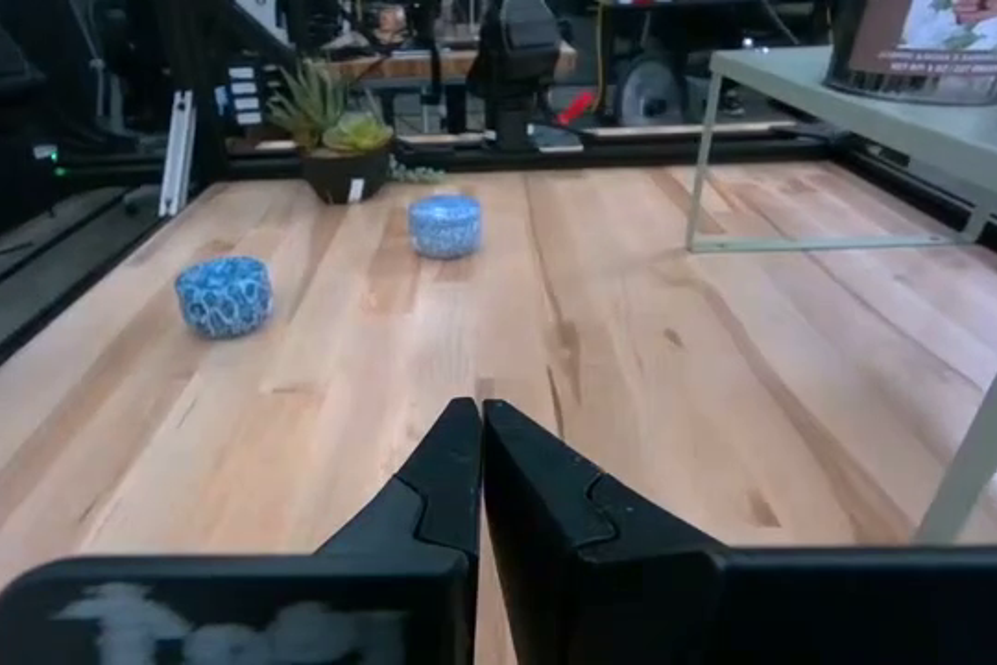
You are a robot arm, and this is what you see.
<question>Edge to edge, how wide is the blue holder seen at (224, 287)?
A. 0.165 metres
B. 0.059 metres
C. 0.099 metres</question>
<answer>B</answer>
